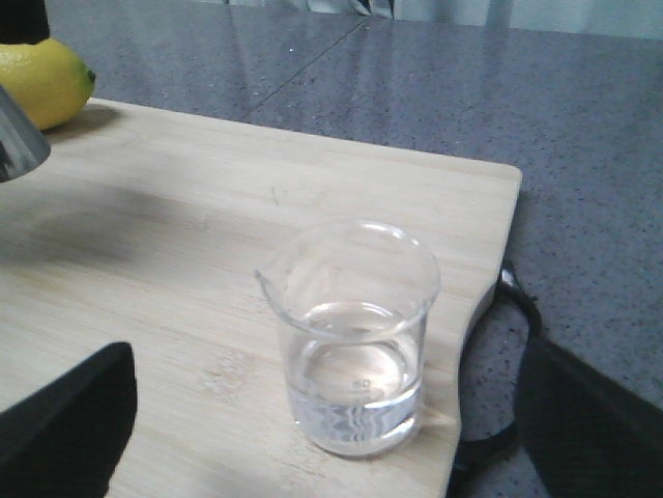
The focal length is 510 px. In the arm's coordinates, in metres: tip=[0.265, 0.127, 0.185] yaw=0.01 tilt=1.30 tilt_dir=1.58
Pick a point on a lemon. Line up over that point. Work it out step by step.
Lemon: pixel (45, 75)
Spot straight below the gripper: (342, 493)
Gap right in the picture ~ -0.175 m
Gap up in the picture ~ 0.243 m
Picture right, in the arm's axes = (cos(yaw), sin(yaw)) = (cos(0.01), sin(0.01)) = (1.000, 0.010)
Picture up, in the arm's axes = (-sin(yaw), cos(yaw)) = (-0.010, 1.000)
Move = gap right * picture right + gap up * picture up = -0.175 * (1.000, 0.010) + 0.243 * (-0.010, 1.000) = (-0.177, 0.241) m
Goal = tip + move = (0.265, 0.127) + (-0.177, 0.241) = (0.088, 0.368) m
Length of the move = sqrt((-0.177)**2 + 0.241**2) = 0.299 m
Lined up before the move (within 0.02 m)? 0.299 >= 0.02, so no
